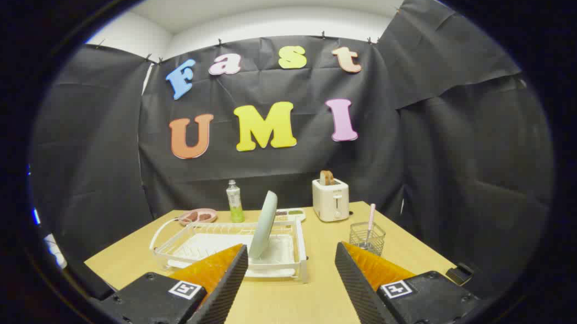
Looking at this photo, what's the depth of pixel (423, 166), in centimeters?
80.9
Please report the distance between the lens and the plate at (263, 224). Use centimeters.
37.7
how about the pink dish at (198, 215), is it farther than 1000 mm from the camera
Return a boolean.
False
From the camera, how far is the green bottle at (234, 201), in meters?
0.753
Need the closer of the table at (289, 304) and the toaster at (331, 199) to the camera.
table
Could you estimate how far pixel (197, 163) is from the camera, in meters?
0.989
